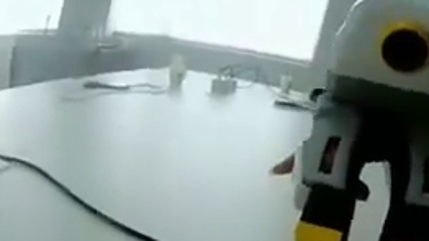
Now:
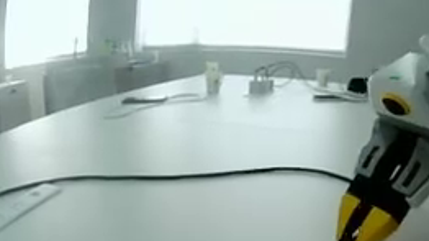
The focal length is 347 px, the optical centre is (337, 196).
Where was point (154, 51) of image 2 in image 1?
[124, 38]
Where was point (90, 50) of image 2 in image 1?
[62, 28]
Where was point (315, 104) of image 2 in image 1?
[275, 109]
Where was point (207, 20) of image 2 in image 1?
[180, 13]
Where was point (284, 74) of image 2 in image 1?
[248, 77]
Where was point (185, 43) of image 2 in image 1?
[155, 33]
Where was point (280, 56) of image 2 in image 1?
[247, 58]
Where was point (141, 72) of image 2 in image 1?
[107, 57]
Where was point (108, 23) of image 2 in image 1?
[84, 3]
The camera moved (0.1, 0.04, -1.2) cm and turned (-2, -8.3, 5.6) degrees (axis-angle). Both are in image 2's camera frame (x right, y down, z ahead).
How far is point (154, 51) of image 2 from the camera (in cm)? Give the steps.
Match in image 1: (124, 38)
Lens distortion: too large to triangulate
Depth ~ 241.9 cm
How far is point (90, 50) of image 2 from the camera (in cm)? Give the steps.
Match in image 1: (62, 28)
Lens distortion: too large to triangulate
Depth ~ 240.9 cm
